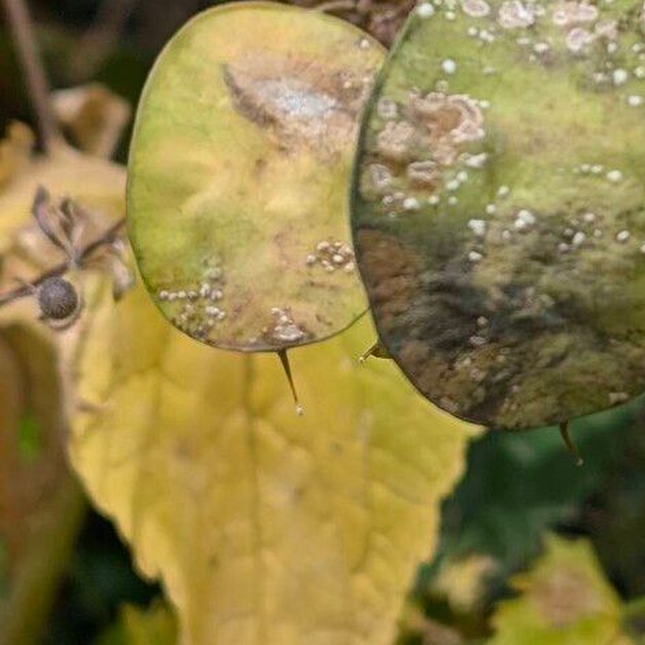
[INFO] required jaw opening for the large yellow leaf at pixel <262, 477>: 4.0 centimeters
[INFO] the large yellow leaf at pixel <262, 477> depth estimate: 19.8 centimeters
